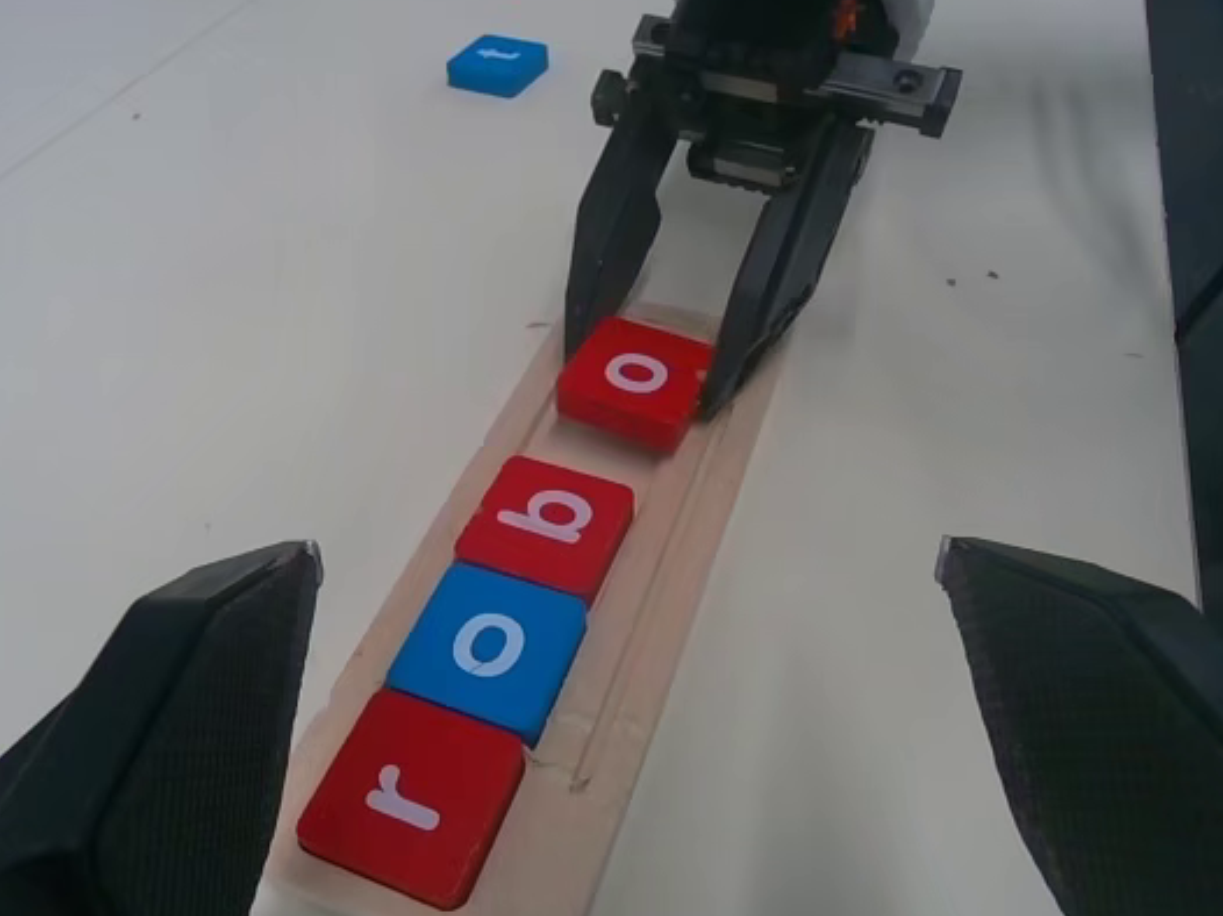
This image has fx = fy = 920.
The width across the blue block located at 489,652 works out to 3.1 cm.
